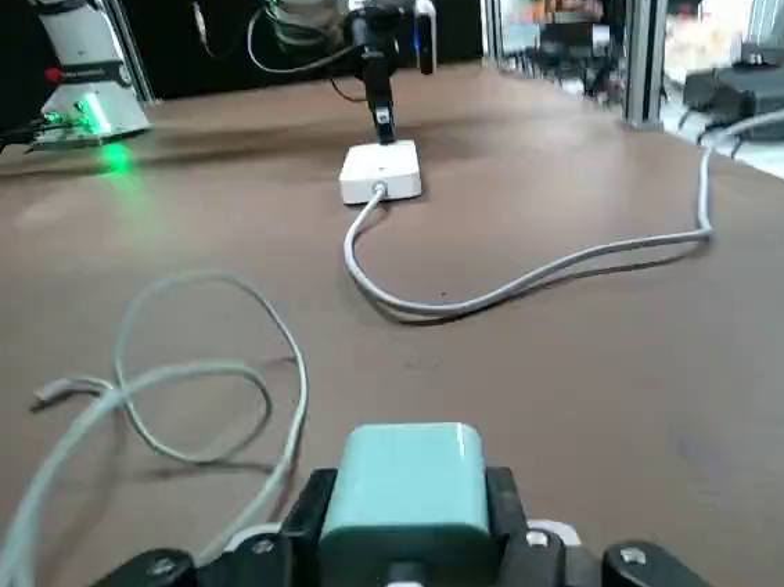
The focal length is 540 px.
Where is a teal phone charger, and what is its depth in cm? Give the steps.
Location: (407, 518)
Edges: (324, 520), (486, 515)
Size in pixels = sqrt((486 - 324)**2 + (520 - 515)**2) = 162 px
True size ~ 3.7 cm
Distance from the camera = focal length * true size / size in pixels = 540 * 3.7 / 162 = 12.3 cm
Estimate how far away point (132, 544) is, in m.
0.219
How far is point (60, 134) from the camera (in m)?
1.094
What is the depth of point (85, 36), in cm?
104.6
